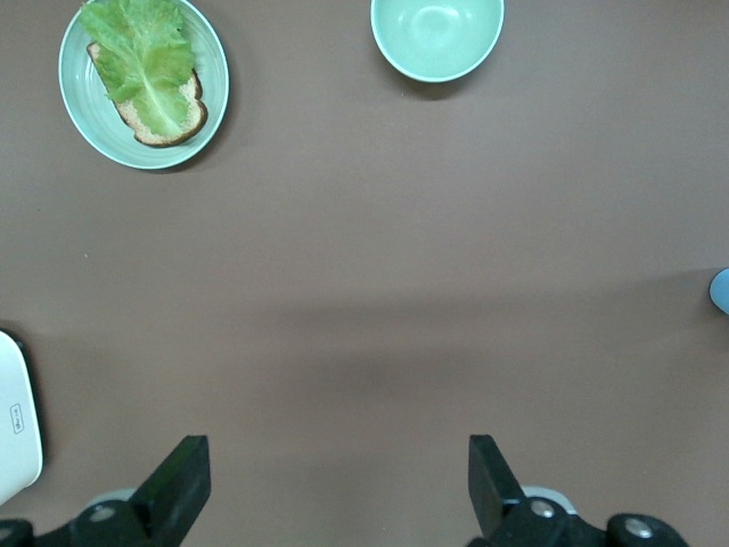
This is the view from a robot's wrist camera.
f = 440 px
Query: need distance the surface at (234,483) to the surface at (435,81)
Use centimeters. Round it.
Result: approx. 58 cm
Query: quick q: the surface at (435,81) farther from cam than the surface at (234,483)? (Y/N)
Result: N
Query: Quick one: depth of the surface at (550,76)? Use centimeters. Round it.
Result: approx. 50 cm
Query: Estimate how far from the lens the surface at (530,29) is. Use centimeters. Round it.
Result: approx. 49 cm
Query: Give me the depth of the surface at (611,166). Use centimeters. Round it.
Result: approx. 51 cm
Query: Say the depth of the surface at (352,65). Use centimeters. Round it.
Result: approx. 51 cm
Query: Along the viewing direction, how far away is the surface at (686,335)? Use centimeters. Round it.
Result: approx. 54 cm
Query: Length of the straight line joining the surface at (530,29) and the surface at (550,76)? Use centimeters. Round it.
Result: approx. 6 cm
